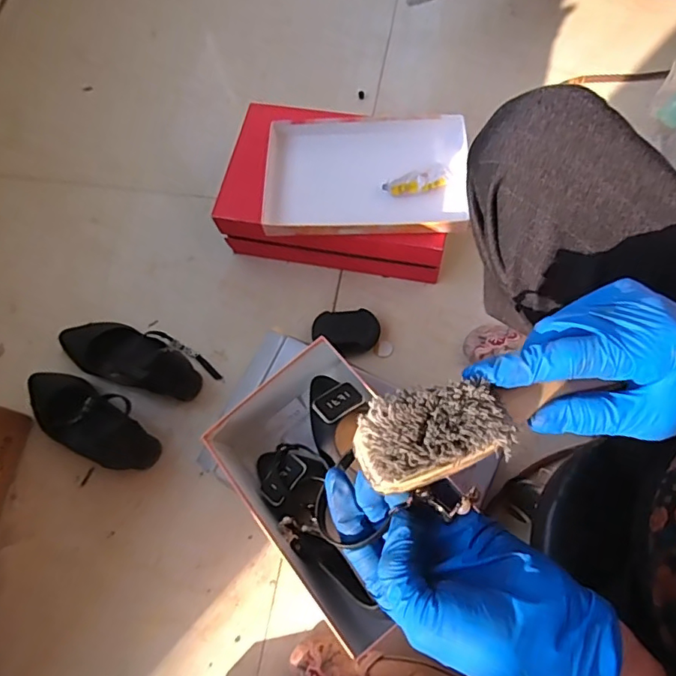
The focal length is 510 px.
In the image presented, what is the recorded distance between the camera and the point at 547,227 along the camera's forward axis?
1.185ft

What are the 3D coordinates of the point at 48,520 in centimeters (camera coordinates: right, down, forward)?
(-39.0, 25.2, 73.9)

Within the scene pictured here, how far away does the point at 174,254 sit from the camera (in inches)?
34.35

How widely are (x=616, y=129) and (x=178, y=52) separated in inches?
36.52

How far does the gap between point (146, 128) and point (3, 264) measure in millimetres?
336

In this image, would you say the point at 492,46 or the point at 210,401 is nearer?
the point at 210,401

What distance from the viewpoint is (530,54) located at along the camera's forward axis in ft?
3.063

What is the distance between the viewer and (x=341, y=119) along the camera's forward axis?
785 mm

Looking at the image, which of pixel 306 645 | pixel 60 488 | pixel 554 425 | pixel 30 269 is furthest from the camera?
pixel 30 269

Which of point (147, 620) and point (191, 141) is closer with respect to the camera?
point (147, 620)

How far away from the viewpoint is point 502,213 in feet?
1.251

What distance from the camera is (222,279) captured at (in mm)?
854

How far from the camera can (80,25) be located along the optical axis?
3.587 feet

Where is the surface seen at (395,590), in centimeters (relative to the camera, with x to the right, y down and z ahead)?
(3.0, 12.6, 25.1)

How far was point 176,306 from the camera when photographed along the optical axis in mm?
835

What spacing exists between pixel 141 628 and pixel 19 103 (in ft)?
3.131

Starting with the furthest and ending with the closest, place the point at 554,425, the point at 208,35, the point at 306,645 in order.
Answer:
the point at 208,35 > the point at 306,645 > the point at 554,425

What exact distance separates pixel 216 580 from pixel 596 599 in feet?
1.863

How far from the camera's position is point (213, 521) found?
0.724 meters

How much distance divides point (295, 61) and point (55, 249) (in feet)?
1.824

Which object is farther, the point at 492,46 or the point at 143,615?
the point at 492,46

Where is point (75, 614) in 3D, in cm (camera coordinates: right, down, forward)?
(-33.5, 36.1, 69.4)

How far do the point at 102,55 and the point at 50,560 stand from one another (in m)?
0.902
